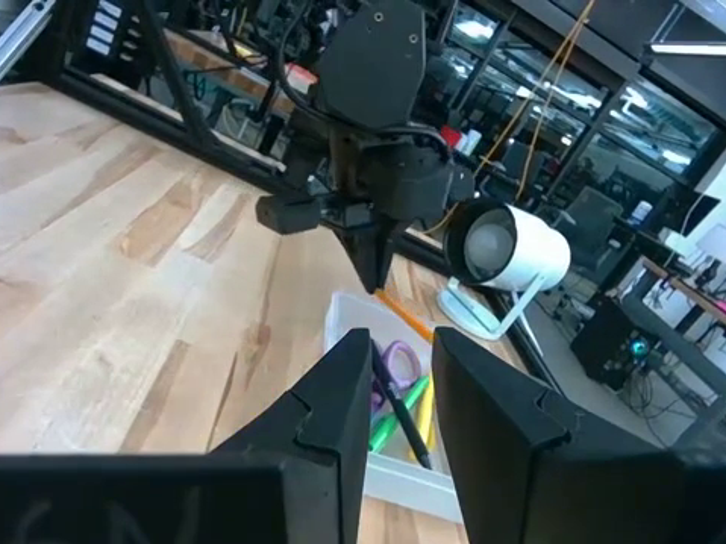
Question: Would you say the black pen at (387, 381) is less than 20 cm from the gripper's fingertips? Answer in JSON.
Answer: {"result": false}

